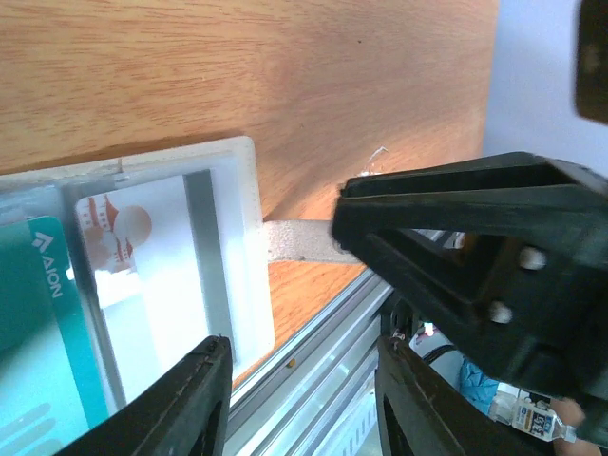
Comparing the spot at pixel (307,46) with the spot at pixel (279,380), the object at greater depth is the spot at pixel (279,380).
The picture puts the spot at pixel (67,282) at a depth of 10.1cm.
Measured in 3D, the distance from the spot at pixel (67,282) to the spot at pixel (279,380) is 15.8cm.
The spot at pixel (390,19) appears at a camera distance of 24.5cm.
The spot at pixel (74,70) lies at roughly 10.1cm from the camera.
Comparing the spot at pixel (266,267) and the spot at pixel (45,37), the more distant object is the spot at pixel (266,267).
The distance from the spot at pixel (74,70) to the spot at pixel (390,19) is 21.0cm.
